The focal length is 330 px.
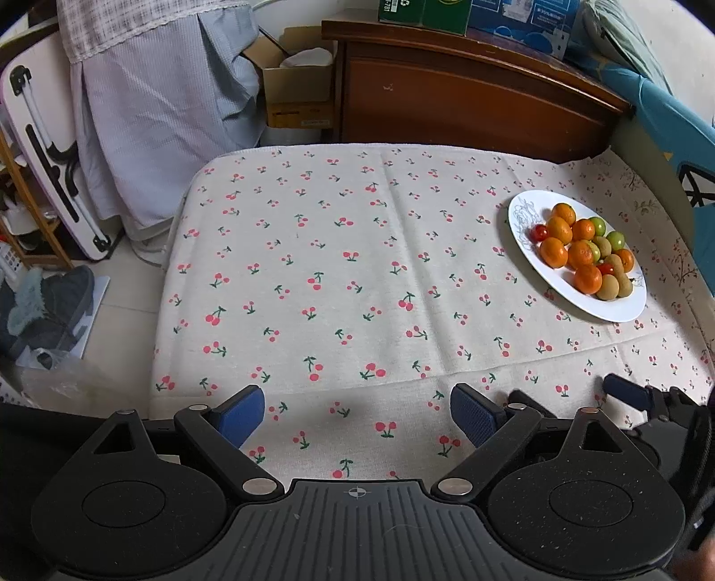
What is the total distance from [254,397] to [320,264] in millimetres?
173

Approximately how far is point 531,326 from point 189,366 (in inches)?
11.17

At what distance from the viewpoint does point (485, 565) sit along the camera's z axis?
0.04m

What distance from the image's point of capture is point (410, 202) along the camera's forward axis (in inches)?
13.46

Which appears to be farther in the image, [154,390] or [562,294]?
[562,294]

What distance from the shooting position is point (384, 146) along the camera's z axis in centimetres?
40.5

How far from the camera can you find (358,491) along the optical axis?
60 millimetres

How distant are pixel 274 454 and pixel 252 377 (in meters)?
0.06

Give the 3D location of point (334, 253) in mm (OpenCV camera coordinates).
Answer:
(-22, -49, 296)

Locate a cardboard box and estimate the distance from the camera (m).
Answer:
(295,89), 0.503 m

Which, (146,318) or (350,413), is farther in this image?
(146,318)

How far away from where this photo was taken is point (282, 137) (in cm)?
58.8

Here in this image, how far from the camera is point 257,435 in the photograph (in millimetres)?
202

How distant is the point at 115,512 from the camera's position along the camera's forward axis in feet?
0.14

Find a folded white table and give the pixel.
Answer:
(49, 165)

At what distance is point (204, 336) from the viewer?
0.24 meters

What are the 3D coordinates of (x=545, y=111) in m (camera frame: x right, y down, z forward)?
(0.286, -0.302, 0.386)

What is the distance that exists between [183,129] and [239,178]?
0.26 m

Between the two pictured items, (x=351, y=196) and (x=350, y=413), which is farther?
(x=351, y=196)
